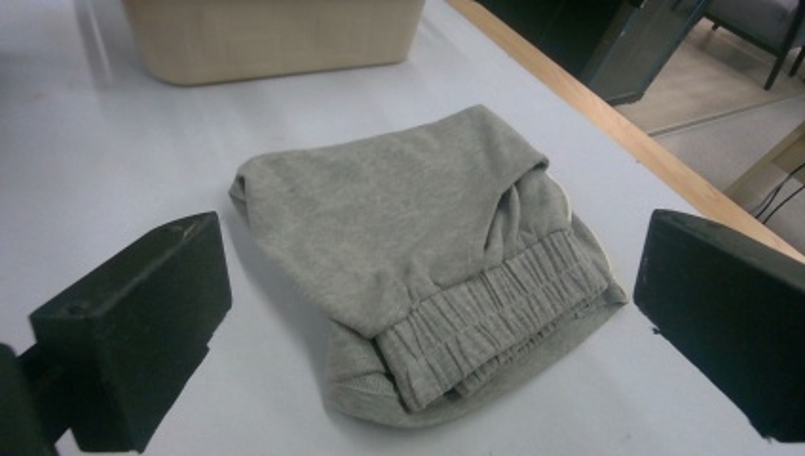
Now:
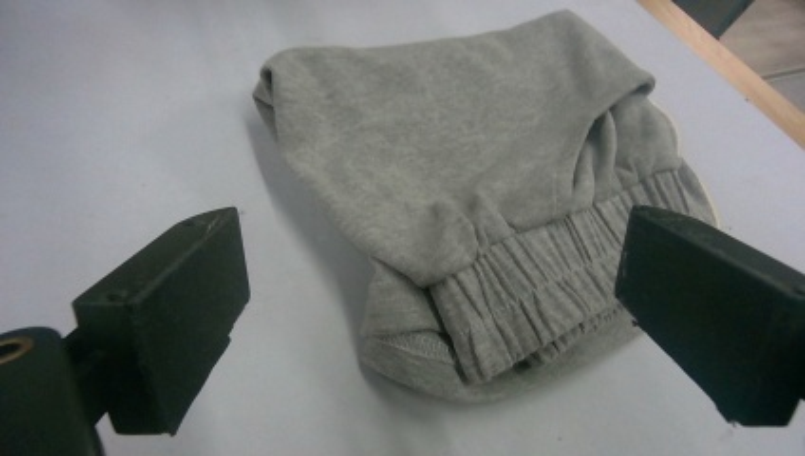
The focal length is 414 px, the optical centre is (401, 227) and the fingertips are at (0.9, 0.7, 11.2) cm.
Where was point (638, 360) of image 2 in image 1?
[553, 384]
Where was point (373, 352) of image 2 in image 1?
[333, 394]
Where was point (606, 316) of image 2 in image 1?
[519, 349]
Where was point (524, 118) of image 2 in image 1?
[450, 195]
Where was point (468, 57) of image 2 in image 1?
[402, 149]
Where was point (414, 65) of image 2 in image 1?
[358, 159]
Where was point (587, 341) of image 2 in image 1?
[507, 371]
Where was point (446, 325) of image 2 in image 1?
[390, 367]
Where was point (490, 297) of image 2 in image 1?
[422, 342]
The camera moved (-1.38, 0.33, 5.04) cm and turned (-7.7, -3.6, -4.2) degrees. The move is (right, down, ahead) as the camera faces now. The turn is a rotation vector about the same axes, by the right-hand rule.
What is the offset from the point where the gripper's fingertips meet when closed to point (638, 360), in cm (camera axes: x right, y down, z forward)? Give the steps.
Match in image 1: (553, 384)
Lens distortion: small
Without the rotation = (553, 384) rotated by (7.7, 3.6, 4.2) degrees = (566, 337)
Disparity in x = 566 − 638 = -72 px
Pixels from centre = 566 − 401 = 165 px
Depth = (focal length × move right − pixels from centre × move ahead) / disparity = (414 × (-1.38) − 165 × 5.04) / (-72) = (-571.32 − 831.6) / (-72) = -1402.92 / (-72) = 19.5 cm
Right of the camera = (x − centre x) × depth / focal length = (638 − 401) × 19.5 / 414 = 11.2 cm
Down from the camera = (y − centre y) × depth / focal length = (360 − 227) × 19.5 / 414 = 6.3 cm
Offset = (right, down, depth) − fingertips = (11.2, 6.3, 19.5) − (0.9, 0.7, 11.2) = (10.3, 5.6, 8.3) cm
Between the fingers? no
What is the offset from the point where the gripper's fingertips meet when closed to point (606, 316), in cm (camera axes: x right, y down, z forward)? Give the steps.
Match in image 1: (519, 349)
Lens distortion: small
Without the rotation = (519, 349) rotated by (7.7, 3.6, 4.2) degrees = (536, 301)
Disparity in x = 536 − 606 = -70 px
Pixels from centre = 536 − 401 = 135 px
Depth = (focal length × move right − pixels from centre × move ahead) / disparity = (414 × (-1.38) − 135 × 5.04) / (-70) = (-571.32 − 680.4) / (-70) = -1251.72 / (-70) = 17.9 cm
Right of the camera = (x − centre x) × depth / focal length = (606 − 401) × 17.9 / 414 = 8.9 cm
Down from the camera = (y − centre y) × depth / focal length = (316 − 227) × 17.9 / 414 = 3.8 cm
Offset = (right, down, depth) − fingertips = (8.9, 3.8, 17.9) − (0.9, 0.7, 11.2) = (8.0, 3.1, 6.7) cm
Between the fingers? no
